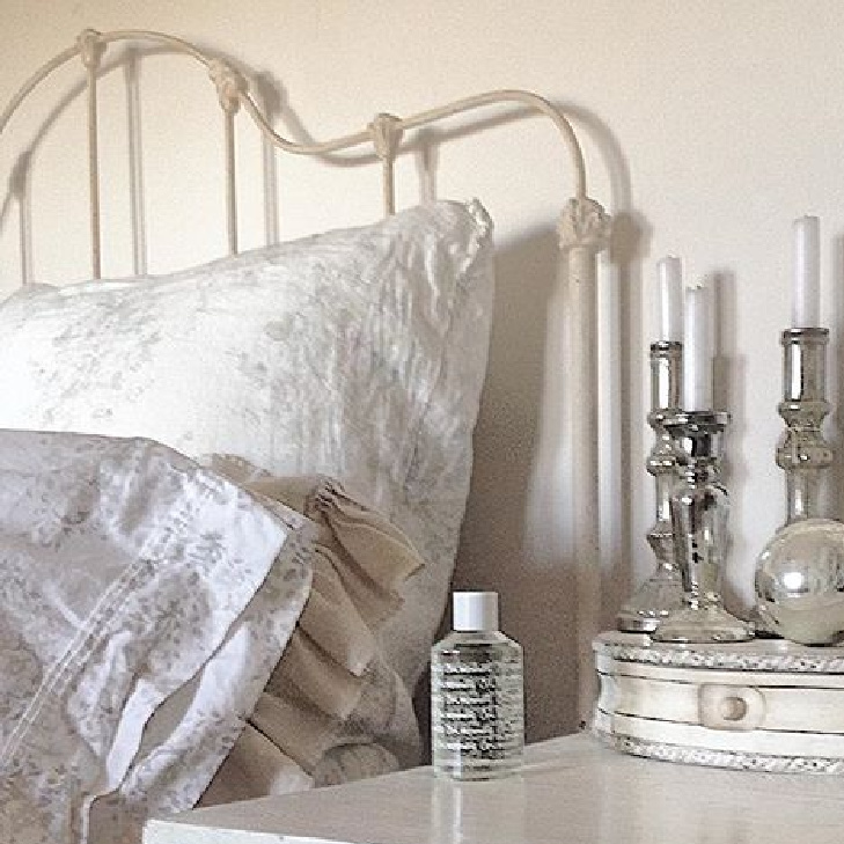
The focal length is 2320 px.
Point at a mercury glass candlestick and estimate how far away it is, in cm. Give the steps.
Pixel: (812, 545)
Edges: (798, 325), (819, 643)
Apparent size = √((819 − 798)² + (643 − 325)²) = 319 px
Physical size ≈ 25.3 cm
Distance = focal length × physical size ÷ apparent size = 2320 × 25.3 ÷ 319 = 184.0 cm
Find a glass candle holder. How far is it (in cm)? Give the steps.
Pixel: (663, 474)
Edges: (652, 629), (670, 342)
Apparent size = √((670 − 652)² + (629 − 342)²) = 288 px
Physical size ≈ 25.9 cm
Distance = focal length × physical size ÷ apparent size = 2320 × 25.9 ÷ 288 = 208.6 cm
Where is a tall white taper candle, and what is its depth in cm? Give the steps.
Pixel: (697, 351)
Edges: (697, 286), (697, 409)
Apparent size = 409 − 286 = 123 px
Physical size ≈ 10.5 cm
Distance = focal length × physical size ÷ apparent size = 2320 × 10.5 ÷ 123 = 198.0 cm
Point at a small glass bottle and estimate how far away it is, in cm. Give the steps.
Pixel: (477, 692)
Edges: (475, 778), (477, 591)
Apparent size = √((477 − 475)² + (778 − 591)²) = 187 px
Physical size ≈ 14.0 cm
Distance = focal length × physical size ÷ apparent size = 2320 × 14.0 ÷ 187 = 173.7 cm
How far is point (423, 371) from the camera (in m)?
2.132
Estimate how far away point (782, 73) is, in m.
2.089
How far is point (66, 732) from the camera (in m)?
1.696
